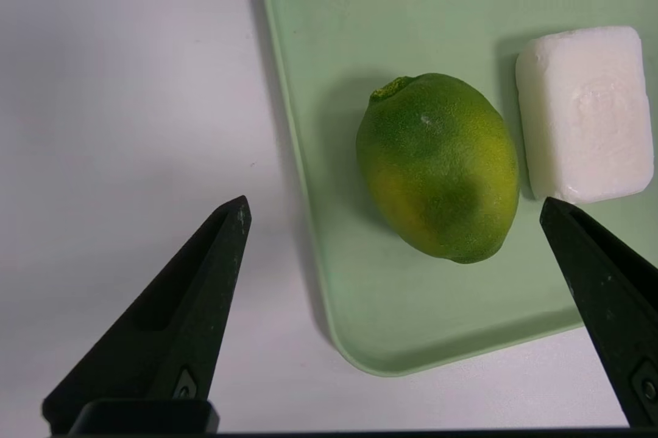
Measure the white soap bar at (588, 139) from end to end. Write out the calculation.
Actual size ≈ 8.4 cm
Edge pixels: (574, 30), (596, 201)
Apparent size = √((596 - 574)² + (201 - 30)²) = 172 px
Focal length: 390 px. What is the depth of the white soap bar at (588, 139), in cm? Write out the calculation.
Distance = focal length × actual size / apparent size = 390 × 8.4 / 172 = 19.0 cm
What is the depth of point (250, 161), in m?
0.196
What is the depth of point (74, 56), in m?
0.180
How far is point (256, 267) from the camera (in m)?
0.199
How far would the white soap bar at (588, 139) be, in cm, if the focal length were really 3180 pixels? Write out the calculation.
Distance = focal length × actual size / apparent size = 3180 × 8.4 / 172 = 155.3 cm
